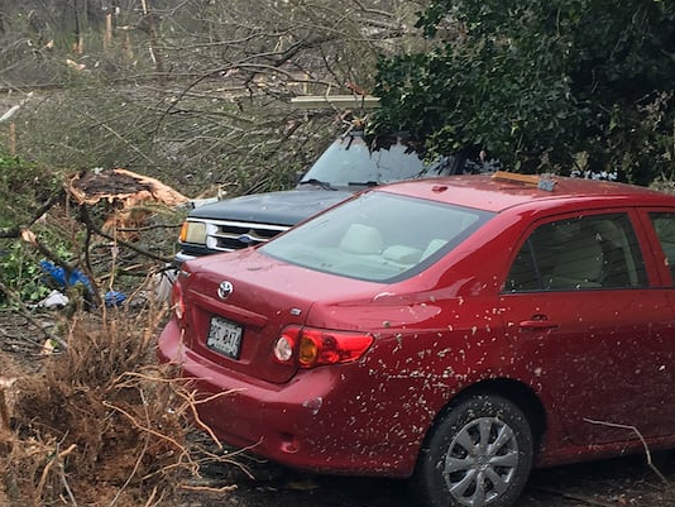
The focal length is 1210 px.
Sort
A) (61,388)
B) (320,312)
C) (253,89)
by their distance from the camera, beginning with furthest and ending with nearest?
(253,89)
(320,312)
(61,388)

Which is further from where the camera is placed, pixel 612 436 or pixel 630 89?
pixel 630 89

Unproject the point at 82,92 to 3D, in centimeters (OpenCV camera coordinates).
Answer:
(-341, -214, 1612)

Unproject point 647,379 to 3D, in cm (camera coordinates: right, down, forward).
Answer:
(164, 68, 660)

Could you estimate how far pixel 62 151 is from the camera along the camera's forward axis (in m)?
15.9

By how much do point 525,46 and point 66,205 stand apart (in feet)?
14.8

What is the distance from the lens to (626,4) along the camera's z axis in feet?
31.4

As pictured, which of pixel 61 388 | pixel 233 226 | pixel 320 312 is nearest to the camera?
pixel 61 388

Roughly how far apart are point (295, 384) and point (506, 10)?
5.59 metres

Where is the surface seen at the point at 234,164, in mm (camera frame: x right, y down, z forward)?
(-1237, -1045, 14461)

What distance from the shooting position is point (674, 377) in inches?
264

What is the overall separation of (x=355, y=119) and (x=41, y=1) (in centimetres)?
1983

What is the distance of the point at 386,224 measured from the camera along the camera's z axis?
21.7ft

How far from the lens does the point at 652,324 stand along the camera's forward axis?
656 centimetres

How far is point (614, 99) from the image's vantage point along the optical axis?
10141 mm

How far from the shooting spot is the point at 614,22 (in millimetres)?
9678

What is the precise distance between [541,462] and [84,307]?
274 cm

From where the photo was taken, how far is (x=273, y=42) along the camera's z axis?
46.4ft

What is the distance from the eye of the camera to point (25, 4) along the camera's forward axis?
97.7 feet

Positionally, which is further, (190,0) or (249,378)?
(190,0)

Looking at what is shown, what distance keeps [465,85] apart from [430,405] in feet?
17.1

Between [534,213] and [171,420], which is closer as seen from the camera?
[171,420]

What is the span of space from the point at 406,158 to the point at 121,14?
17.0m
